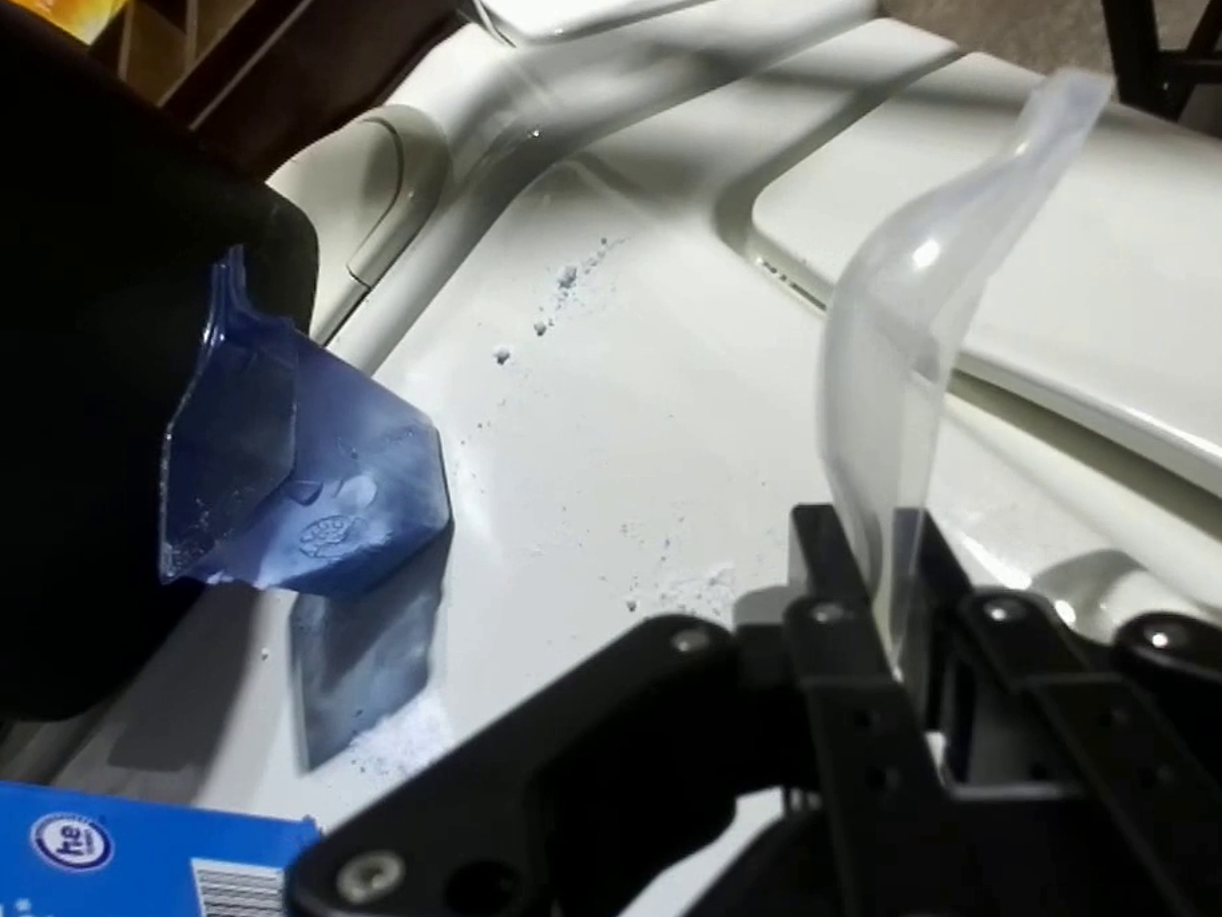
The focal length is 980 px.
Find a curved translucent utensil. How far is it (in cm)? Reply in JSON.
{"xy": [881, 425], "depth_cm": 17.3}
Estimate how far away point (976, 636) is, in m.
0.123
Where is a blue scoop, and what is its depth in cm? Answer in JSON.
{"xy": [305, 503], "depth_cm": 29.0}
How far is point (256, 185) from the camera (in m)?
0.443
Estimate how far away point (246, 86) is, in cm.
49.7
